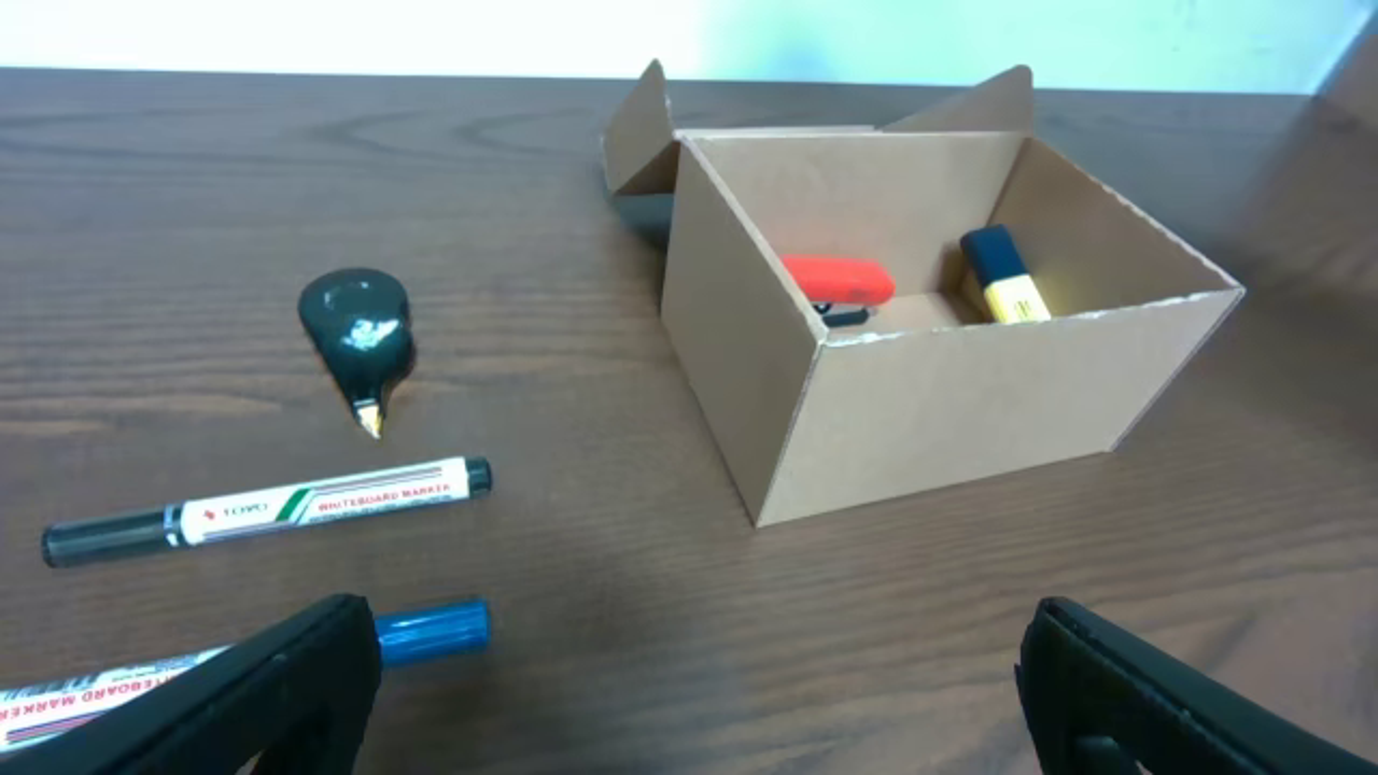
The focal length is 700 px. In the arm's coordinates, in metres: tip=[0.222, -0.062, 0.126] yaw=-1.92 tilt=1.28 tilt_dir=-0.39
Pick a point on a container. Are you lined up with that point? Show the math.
Container: pixel (948, 410)
Where the gripper would land, going straight down: below the picture
Offset right in the picture ≈ 0.106 m
Offset up in the picture ≈ 0.138 m
Picture right, in the arm's axes = (cos(yaw), sin(yaw)) = (cos(-1.92), sin(-1.92)) = (-0.342, -0.940)
Picture up, in the arm's axes = (-sin(yaw), cos(yaw)) = (0.940, -0.342)
Move = offset right * picture right + offset up * picture up = 0.106 * (-0.342, -0.940) + 0.138 * (0.940, -0.342) = (0.093, -0.147) m
Goal = tip + move = (0.222, -0.062) + (0.093, -0.147) = (0.315, -0.209) m
Distance to move = sqrt(0.093^2 + (-0.147)^2) = 0.174 m
Lined up (within 0.02 m)? 0.174 >= 0.02, so no
